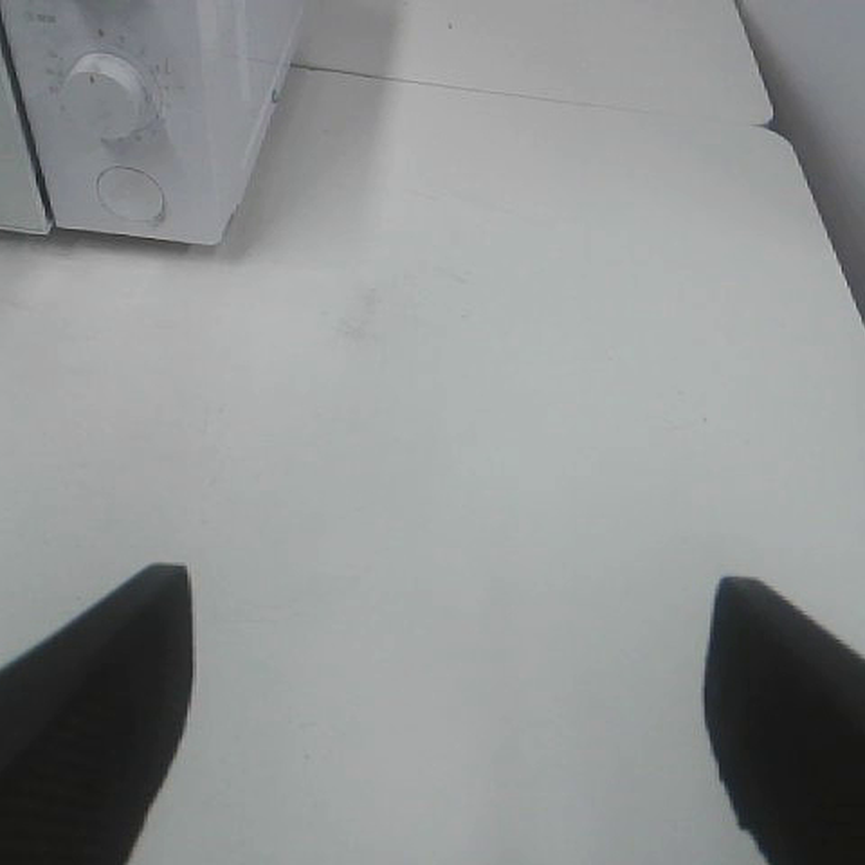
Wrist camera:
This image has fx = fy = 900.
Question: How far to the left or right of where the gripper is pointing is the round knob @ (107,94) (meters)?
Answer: left by 0.160

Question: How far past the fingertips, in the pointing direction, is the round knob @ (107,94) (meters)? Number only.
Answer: 0.354

